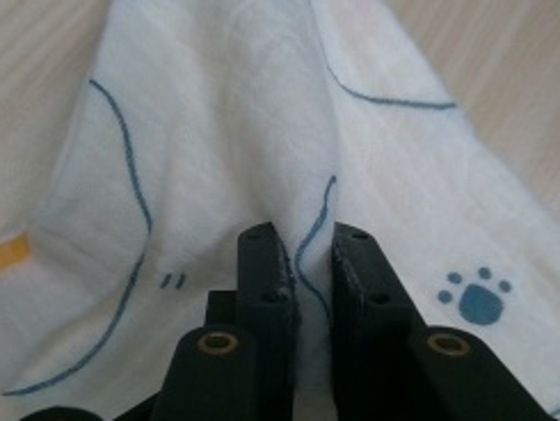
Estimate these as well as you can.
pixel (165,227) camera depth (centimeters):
9.5
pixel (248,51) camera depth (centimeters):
9.8
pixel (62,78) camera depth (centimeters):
13.1
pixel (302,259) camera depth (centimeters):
9.2
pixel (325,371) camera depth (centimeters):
8.8
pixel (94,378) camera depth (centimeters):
8.9
